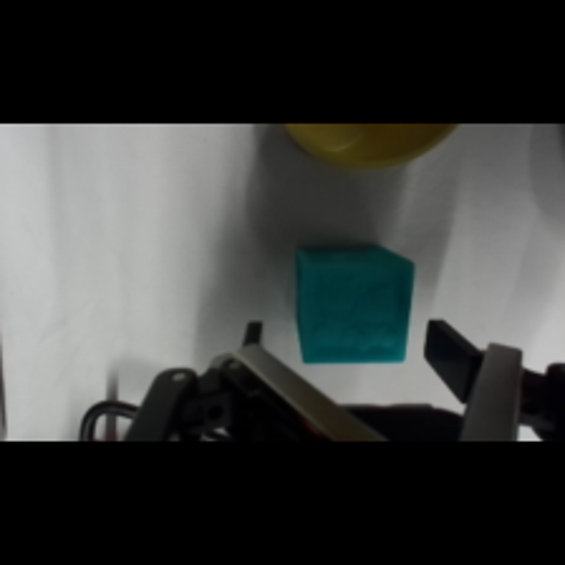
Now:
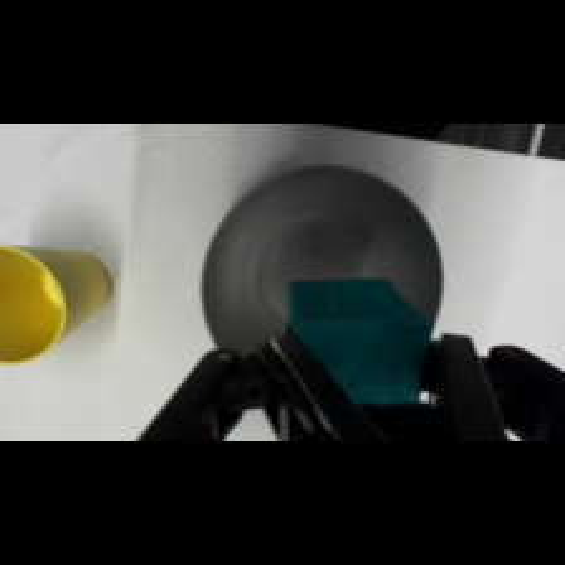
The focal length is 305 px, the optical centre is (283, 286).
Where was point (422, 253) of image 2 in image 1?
out of view
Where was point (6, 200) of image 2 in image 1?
out of view
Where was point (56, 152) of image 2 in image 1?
out of view
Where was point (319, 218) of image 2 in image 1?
out of view
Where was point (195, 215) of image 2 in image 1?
out of view
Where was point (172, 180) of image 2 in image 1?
out of view
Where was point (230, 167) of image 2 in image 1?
out of view
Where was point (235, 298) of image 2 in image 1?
out of view
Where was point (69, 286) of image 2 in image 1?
out of view
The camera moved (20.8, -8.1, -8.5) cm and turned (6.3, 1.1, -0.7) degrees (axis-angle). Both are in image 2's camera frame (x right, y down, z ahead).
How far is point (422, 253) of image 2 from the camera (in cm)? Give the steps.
In image 1: out of view, so can't triangulate
Estimated depth ≈ 23.4 cm
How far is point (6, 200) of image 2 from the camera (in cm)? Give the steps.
In image 1: out of view, so can't triangulate
Estimated depth ≈ 25.7 cm
